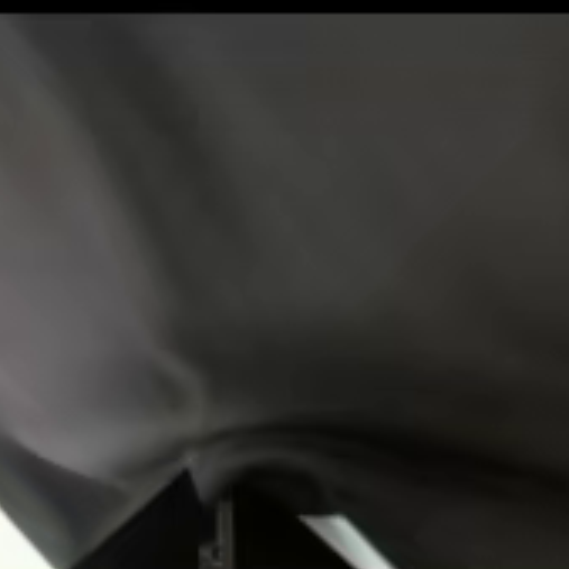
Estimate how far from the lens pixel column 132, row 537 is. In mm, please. 142 millimeters.
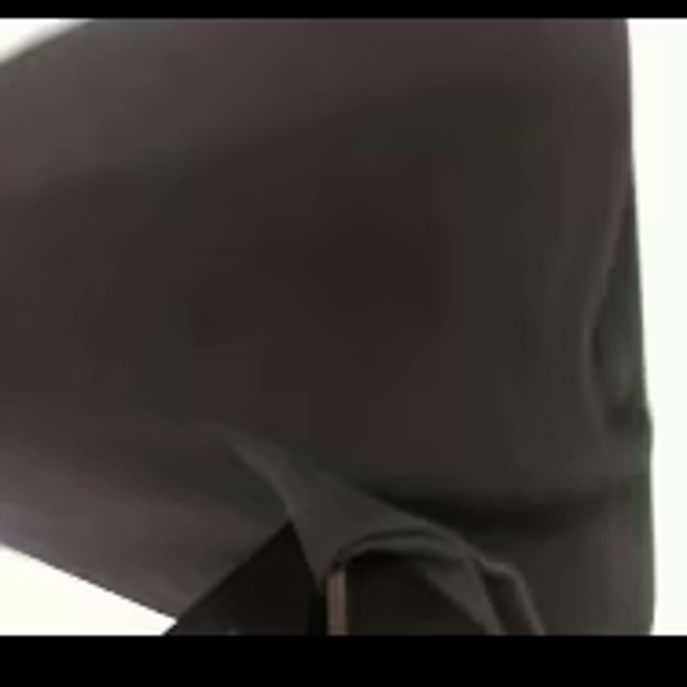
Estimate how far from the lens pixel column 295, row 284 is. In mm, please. 198 millimeters.
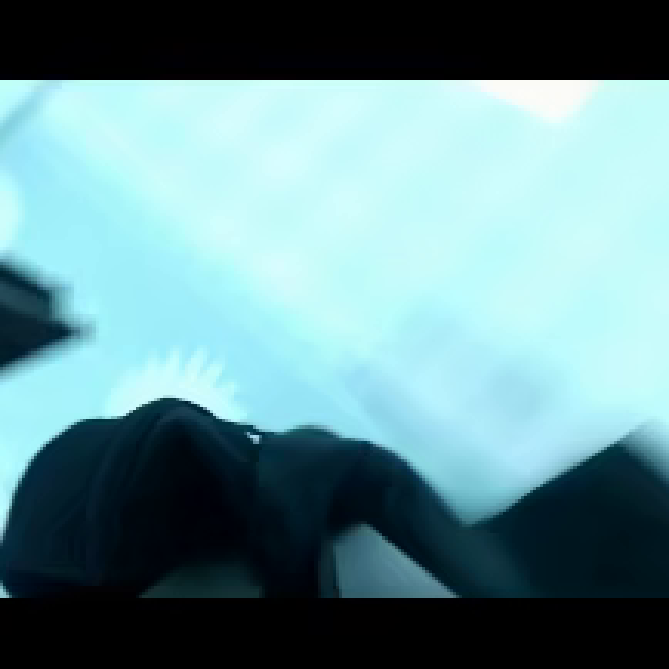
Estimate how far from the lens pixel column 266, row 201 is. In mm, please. 588 millimeters.
